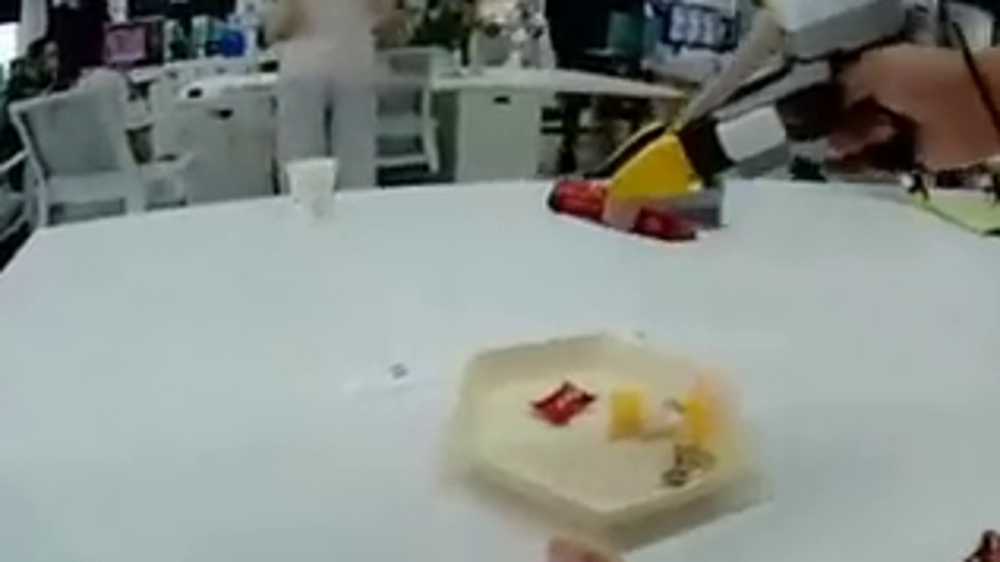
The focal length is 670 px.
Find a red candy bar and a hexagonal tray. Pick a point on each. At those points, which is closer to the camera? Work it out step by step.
Red candy bar: pixel (992, 560), depth ~ 29.8 cm
Hexagonal tray: pixel (585, 481), depth ~ 33.9 cm
Compare the depths: 29.8 < 33.9
Closer: red candy bar
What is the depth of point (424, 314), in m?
0.45
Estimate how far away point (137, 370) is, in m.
0.37
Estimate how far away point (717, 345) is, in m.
0.45
